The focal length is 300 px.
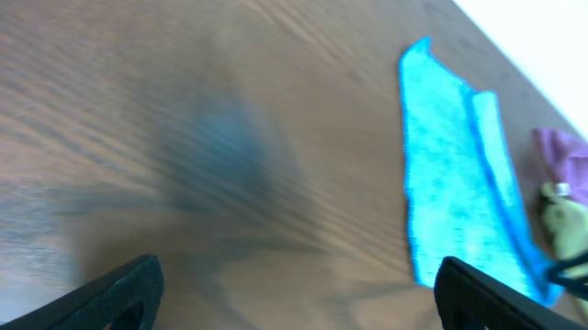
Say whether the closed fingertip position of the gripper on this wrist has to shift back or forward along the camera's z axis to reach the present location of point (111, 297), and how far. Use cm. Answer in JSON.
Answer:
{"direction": "back", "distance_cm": 2.5}

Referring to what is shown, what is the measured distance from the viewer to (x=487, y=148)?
1.395ft

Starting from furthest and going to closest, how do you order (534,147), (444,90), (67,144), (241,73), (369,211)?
(534,147) > (444,90) > (369,211) > (241,73) > (67,144)

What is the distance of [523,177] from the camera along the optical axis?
0.491 m

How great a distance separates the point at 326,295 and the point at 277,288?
0.042 meters

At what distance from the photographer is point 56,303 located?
0.062 metres

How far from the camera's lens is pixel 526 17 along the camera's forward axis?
0.591 metres

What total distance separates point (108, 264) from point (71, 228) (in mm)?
25

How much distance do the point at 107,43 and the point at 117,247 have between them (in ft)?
0.404

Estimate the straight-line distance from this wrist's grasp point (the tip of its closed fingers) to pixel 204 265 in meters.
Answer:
0.101

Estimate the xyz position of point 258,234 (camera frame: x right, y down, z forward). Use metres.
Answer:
(-0.025, 0.046, 0.202)

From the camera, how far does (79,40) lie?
0.173 m

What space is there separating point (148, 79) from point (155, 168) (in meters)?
0.059

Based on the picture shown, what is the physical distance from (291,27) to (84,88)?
0.596 feet

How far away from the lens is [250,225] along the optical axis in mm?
201

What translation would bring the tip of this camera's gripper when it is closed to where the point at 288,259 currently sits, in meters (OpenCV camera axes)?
(-0.005, 0.032, 0.114)

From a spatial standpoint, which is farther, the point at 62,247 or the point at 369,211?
the point at 369,211

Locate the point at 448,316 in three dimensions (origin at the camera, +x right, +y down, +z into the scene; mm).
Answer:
(45, 45, 87)

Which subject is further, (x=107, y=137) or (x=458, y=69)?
(x=458, y=69)

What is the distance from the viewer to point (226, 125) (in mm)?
211

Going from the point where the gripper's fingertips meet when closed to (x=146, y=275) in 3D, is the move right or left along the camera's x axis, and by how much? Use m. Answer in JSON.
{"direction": "left", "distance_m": 0.043}

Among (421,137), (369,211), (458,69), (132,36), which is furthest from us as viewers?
(458,69)

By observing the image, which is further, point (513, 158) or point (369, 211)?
point (513, 158)

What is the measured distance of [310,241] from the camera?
0.223 meters

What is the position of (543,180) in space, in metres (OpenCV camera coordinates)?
(0.451, 0.026, 0.538)

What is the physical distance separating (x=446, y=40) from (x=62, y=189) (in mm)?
529

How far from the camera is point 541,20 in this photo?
0.592m
